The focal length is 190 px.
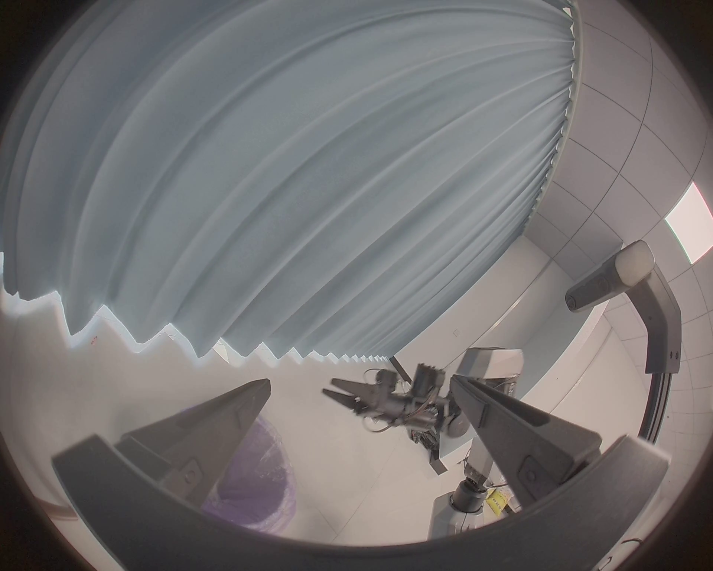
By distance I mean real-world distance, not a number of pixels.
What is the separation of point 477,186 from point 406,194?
43.6 centimetres

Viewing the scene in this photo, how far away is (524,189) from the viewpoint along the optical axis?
117.6cm

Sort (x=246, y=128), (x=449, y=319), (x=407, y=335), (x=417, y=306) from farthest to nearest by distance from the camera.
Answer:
(x=449, y=319) → (x=407, y=335) → (x=417, y=306) → (x=246, y=128)

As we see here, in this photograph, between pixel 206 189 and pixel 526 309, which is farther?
pixel 526 309

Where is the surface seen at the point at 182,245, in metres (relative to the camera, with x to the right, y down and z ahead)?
(-0.360, -0.084, 0.309)

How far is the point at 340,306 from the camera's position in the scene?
80.2cm

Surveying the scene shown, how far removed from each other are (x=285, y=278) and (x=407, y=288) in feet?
2.59

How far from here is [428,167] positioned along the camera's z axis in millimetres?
539

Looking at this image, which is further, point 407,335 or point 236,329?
point 407,335

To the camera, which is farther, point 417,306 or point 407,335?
point 407,335

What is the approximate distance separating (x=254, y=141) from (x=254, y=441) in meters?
0.58

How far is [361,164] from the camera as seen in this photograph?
41.9cm

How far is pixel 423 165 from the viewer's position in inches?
21.04

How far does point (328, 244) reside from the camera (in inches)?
22.66

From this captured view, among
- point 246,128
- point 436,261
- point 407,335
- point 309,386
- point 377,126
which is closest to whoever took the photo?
point 246,128

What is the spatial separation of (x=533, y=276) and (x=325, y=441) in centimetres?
316.0

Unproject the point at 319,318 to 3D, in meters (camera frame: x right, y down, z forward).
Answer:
(-0.156, 0.132, 0.800)

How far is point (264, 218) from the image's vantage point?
0.43 m

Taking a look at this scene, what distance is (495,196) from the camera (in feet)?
3.06

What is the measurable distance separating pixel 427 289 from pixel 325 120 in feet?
4.20

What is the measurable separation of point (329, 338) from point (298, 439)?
0.56 meters

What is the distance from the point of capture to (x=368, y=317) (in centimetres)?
114.2

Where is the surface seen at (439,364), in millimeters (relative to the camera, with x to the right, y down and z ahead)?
(1128, 1062, 2424)
